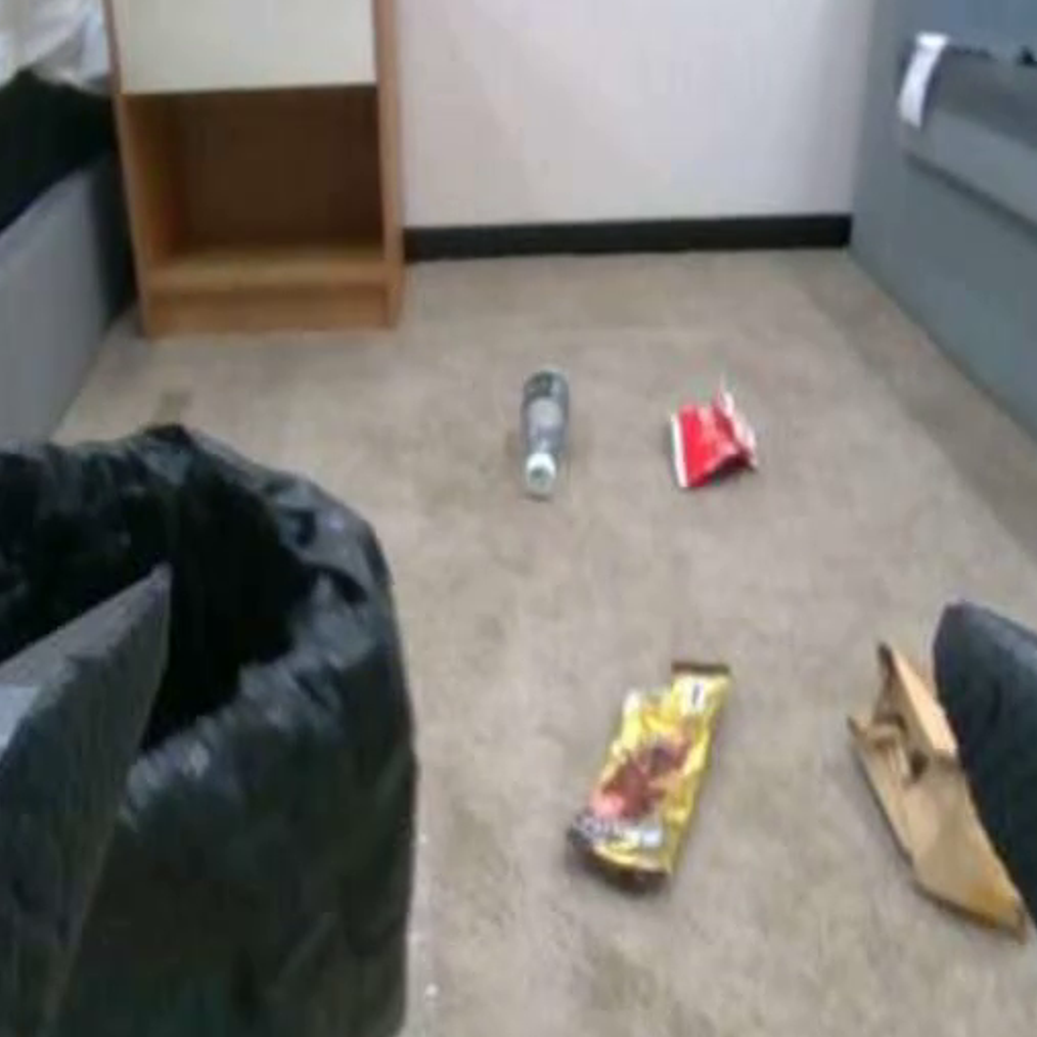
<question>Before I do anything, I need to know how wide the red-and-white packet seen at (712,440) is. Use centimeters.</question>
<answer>8.7 cm</answer>
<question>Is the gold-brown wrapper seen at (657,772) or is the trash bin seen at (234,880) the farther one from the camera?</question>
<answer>The gold-brown wrapper is deeper.</answer>
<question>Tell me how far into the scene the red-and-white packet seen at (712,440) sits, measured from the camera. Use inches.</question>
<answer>It's about 45.3 in away.</answer>
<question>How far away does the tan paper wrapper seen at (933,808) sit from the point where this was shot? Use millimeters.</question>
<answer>Estimated at 671 mm.</answer>
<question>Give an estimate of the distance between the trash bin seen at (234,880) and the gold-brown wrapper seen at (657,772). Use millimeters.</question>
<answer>Just about 462 mm.</answer>
